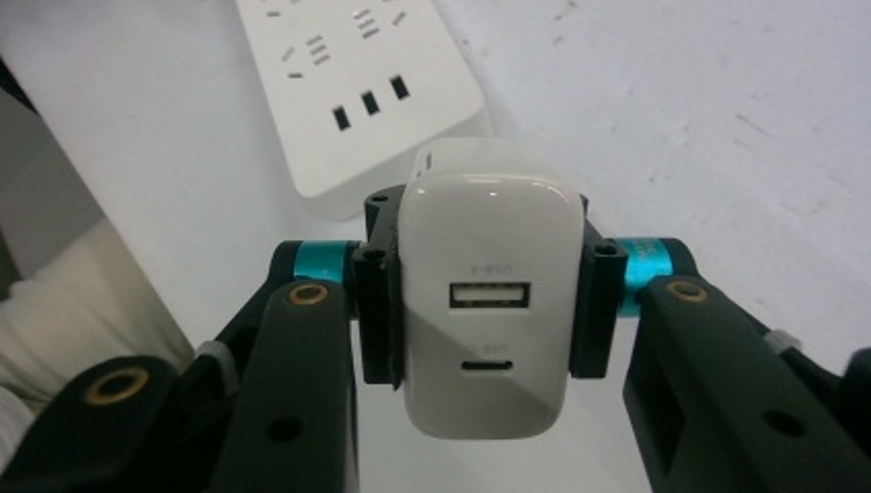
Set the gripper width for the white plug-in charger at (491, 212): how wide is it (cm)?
3.3 centimeters
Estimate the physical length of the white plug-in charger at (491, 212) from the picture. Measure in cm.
6.4 centimeters
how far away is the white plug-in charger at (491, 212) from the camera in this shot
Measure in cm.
8.0 centimeters
